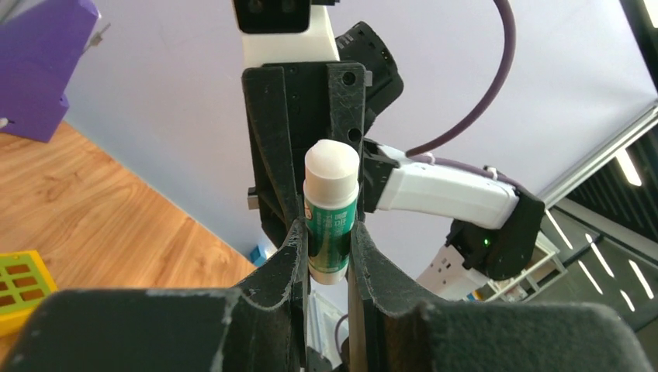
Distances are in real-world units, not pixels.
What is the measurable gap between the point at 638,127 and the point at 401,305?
42.52 inches

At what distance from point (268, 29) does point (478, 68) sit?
2.100 feet

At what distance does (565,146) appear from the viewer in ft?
2.697

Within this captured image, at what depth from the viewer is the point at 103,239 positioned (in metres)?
0.439

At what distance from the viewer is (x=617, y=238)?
13.929 ft

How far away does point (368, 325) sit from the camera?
0.216 ft

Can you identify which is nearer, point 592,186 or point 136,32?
point 136,32

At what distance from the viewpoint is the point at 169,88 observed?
62.8 cm

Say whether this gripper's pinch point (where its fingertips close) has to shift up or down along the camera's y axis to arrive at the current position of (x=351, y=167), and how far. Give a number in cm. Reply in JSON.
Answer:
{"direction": "up", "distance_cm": 2.4}

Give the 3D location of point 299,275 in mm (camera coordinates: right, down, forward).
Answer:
(-9, 23, 88)

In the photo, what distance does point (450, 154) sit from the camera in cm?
77.6

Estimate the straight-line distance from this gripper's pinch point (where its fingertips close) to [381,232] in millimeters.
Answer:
691

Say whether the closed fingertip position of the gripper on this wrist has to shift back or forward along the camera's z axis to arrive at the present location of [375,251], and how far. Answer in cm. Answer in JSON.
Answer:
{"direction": "back", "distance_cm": 4.3}

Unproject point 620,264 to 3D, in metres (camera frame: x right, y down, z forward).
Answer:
(3.654, 0.970, 4.250)

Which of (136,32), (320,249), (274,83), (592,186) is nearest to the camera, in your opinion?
(320,249)

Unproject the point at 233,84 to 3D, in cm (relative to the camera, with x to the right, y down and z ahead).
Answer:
(-19.4, -20.2, 64.3)

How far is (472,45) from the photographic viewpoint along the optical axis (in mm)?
689

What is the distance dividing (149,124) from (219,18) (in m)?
0.240

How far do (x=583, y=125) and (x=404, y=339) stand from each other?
981 mm

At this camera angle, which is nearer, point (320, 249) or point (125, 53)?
point (320, 249)

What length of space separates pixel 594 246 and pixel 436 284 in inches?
205.69

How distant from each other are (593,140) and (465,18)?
473mm

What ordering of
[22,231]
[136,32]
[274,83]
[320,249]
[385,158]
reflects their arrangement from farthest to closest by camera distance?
[136,32]
[22,231]
[385,158]
[274,83]
[320,249]

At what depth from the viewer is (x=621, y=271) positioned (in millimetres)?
4222

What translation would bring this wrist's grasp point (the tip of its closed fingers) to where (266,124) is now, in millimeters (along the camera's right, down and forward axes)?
(-36, -52, 32)

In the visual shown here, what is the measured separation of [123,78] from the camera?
0.608 m

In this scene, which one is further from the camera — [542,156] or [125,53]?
[542,156]
